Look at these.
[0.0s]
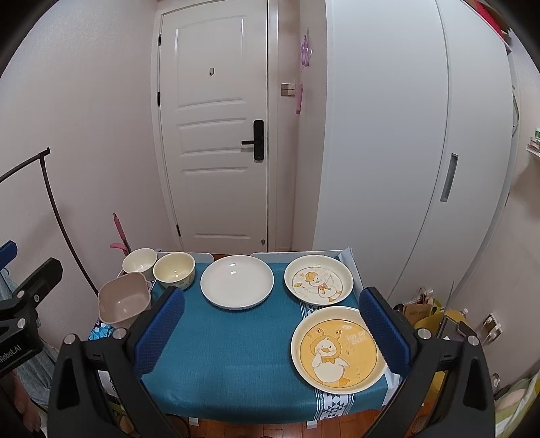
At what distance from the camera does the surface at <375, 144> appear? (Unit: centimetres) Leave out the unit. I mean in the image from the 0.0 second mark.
54.0
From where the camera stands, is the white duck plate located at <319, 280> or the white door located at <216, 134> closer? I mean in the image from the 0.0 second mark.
white duck plate
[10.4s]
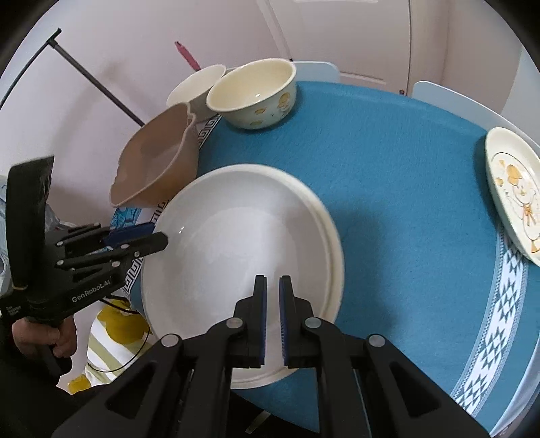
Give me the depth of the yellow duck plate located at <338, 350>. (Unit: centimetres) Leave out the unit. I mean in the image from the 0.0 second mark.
34.6
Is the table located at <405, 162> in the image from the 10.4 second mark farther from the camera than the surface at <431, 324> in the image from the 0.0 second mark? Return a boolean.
False
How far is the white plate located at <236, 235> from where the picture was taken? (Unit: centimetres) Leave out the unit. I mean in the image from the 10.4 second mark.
17.0
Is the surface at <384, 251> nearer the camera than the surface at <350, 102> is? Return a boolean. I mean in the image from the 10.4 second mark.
True
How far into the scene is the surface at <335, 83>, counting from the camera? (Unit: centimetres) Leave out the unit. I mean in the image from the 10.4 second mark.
20.9
